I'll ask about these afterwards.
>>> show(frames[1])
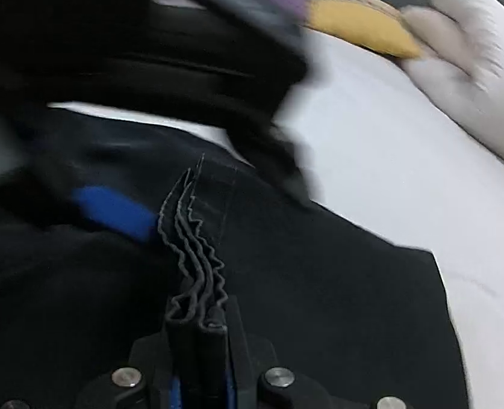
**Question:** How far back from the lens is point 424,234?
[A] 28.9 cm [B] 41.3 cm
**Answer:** B

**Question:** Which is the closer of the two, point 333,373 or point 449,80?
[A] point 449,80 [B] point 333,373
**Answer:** B

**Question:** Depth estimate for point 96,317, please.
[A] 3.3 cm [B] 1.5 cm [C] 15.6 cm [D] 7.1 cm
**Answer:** C

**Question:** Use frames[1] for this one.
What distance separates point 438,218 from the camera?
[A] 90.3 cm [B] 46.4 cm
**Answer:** B

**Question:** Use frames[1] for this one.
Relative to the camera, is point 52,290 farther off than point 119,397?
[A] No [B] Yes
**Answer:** B

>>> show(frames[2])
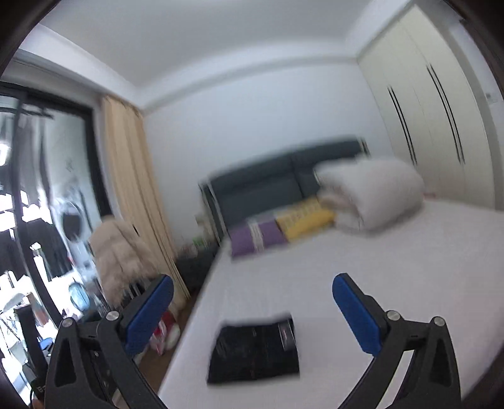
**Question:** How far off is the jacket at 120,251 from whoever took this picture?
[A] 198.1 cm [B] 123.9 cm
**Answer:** B

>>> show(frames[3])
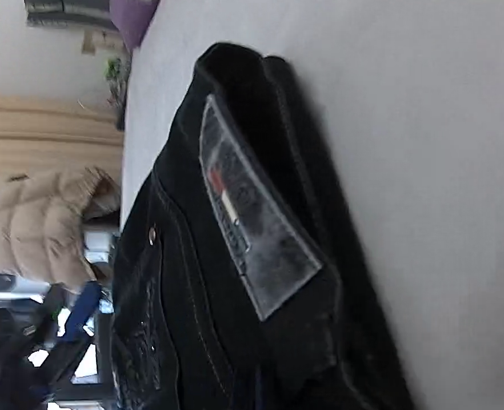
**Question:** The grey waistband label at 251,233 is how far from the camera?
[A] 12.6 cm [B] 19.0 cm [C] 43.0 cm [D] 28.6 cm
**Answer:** A

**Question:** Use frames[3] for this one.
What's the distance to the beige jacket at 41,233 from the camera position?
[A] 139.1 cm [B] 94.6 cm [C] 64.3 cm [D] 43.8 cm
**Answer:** A

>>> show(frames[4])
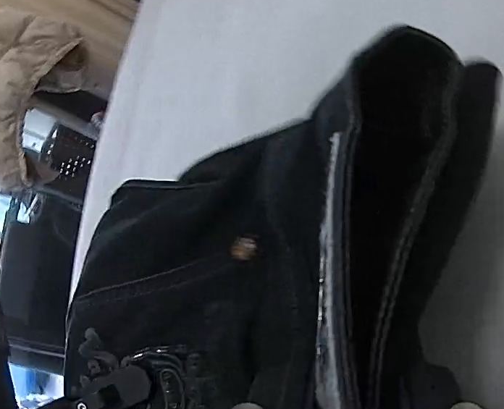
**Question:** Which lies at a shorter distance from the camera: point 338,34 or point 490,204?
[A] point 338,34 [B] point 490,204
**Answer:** B

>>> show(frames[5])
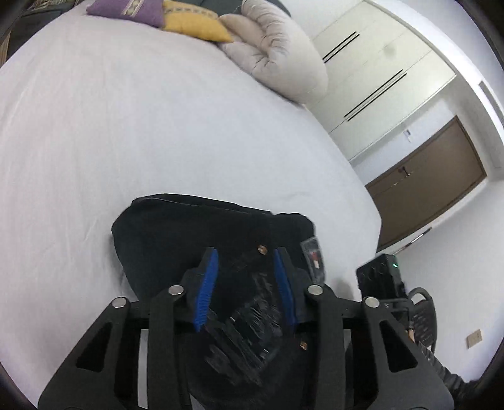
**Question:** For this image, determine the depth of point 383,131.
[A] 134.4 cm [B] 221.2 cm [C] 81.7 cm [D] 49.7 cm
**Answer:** B

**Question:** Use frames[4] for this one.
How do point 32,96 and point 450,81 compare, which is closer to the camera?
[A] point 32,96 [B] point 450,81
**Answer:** B

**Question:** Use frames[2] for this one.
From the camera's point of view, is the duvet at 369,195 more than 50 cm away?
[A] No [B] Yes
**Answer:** B

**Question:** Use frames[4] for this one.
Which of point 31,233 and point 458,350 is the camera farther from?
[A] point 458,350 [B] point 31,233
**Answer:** B

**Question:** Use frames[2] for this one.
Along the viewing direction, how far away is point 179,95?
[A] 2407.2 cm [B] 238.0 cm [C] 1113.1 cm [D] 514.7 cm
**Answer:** B

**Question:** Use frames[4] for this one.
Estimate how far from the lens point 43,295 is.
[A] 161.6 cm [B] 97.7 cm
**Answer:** A

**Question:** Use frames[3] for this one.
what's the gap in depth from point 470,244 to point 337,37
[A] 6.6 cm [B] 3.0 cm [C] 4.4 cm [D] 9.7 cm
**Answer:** A

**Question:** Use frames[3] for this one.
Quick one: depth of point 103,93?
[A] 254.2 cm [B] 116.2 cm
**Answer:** A

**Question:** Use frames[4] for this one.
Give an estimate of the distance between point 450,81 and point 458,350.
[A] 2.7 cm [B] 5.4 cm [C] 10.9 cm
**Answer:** C

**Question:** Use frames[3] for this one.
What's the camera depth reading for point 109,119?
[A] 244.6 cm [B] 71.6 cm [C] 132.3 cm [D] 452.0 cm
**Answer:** A

